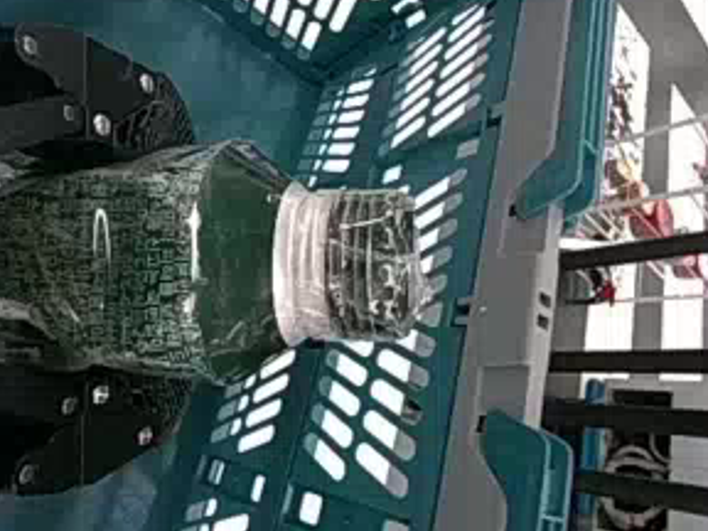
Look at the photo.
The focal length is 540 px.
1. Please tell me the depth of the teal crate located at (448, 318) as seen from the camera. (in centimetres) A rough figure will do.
About 21cm from the camera.
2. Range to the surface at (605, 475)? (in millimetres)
About 1309mm from the camera.
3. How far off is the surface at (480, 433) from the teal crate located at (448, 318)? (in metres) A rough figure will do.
It comes to 0.05m.
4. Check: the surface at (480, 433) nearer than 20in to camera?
yes
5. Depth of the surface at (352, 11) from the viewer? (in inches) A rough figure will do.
Depth: 14in.
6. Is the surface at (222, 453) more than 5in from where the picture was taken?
yes
